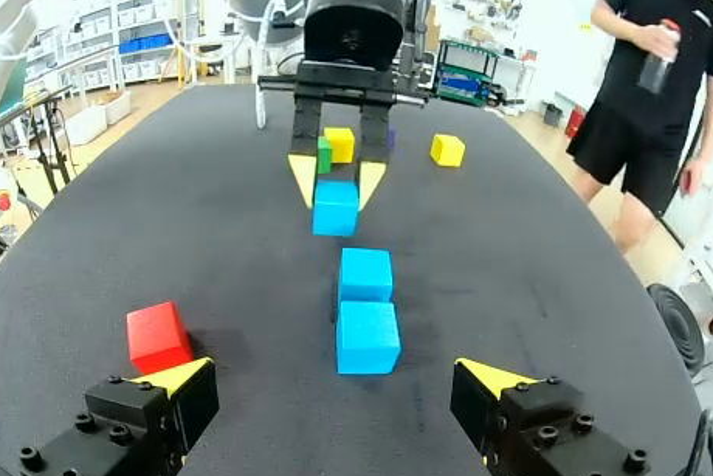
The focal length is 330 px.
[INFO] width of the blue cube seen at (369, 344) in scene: 1.2 inches.
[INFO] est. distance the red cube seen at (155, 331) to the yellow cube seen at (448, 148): 14.1 inches.
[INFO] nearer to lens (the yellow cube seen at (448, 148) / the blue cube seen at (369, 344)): The blue cube.
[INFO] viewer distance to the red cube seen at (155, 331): 5.6 inches.
